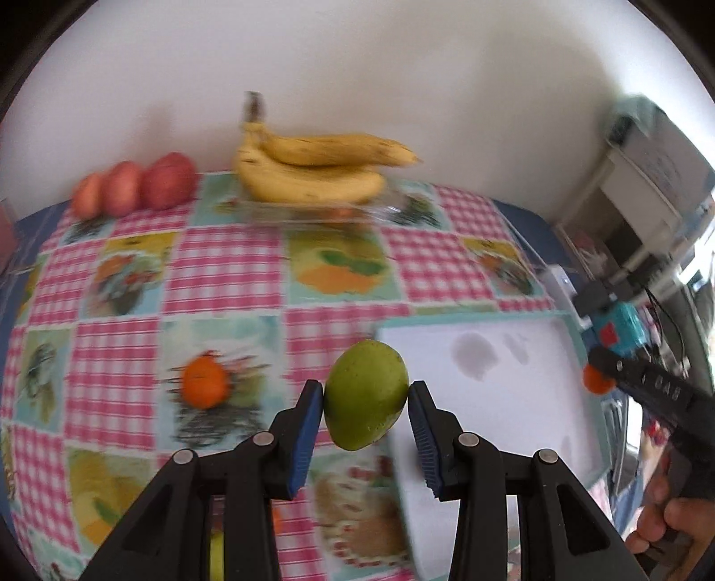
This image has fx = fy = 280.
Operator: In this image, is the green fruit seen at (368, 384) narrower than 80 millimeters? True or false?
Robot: true
